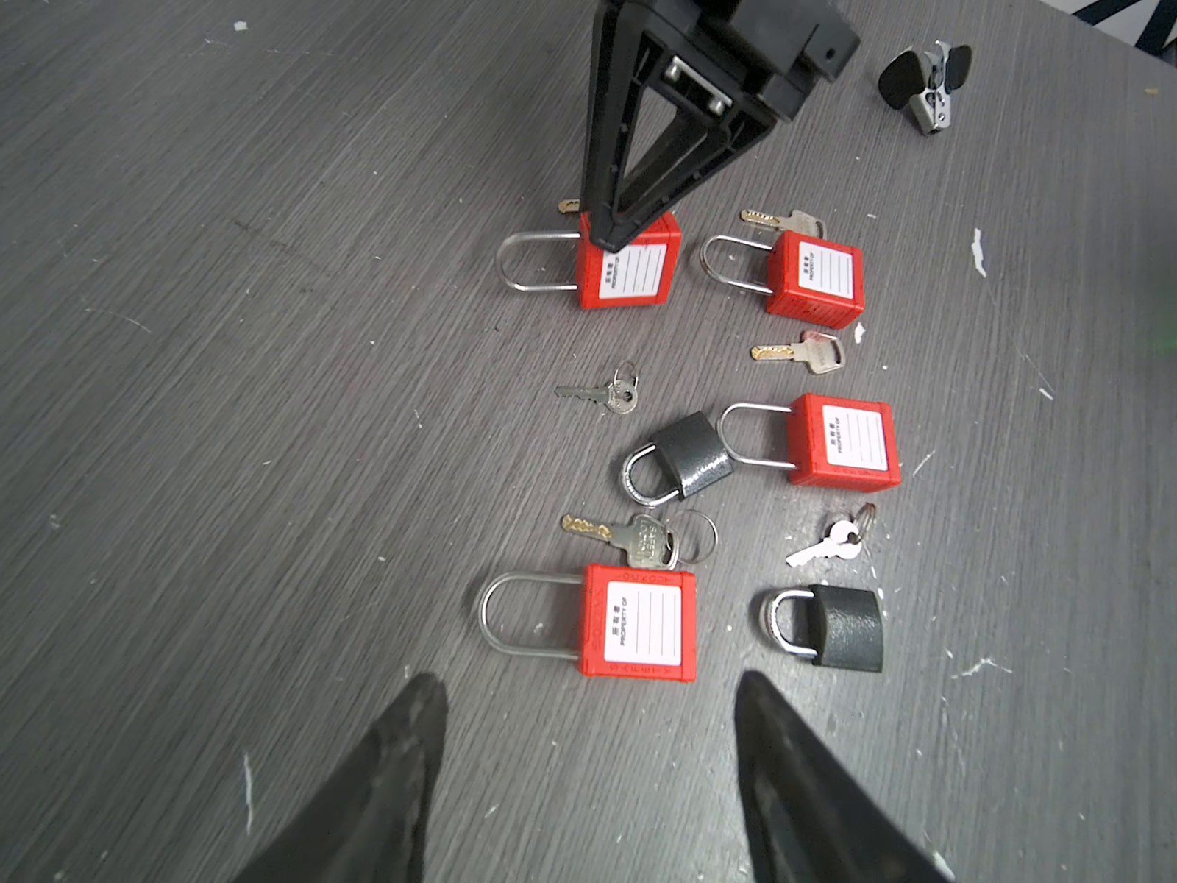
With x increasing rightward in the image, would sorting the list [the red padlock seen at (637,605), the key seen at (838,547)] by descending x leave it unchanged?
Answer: no
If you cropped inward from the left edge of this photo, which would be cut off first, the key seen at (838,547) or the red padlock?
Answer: the red padlock
